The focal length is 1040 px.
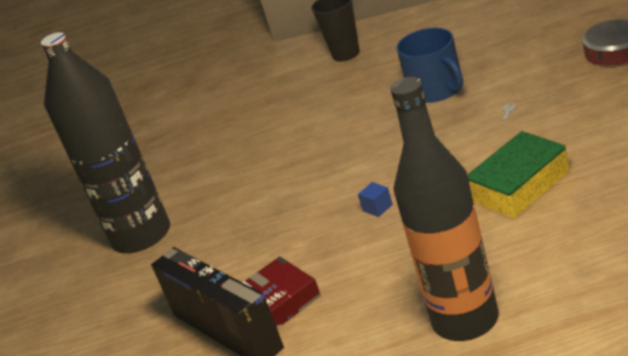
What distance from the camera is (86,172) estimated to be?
1.347 meters

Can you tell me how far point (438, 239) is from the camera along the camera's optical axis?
1.041m

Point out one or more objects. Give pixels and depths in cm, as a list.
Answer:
- cube (375, 199): 132.3 cm
- sponge (518, 173): 126.3 cm

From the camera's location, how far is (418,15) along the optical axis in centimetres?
176.9

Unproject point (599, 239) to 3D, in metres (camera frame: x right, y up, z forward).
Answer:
(0.327, -0.070, 1.191)

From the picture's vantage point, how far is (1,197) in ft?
5.370

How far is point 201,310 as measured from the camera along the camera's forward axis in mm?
1202

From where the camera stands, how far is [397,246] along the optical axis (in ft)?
4.194

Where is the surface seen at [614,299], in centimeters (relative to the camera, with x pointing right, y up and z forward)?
(31.9, -12.9, 110.9)

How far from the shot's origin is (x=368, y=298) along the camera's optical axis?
1215mm

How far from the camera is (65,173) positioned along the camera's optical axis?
1645 mm
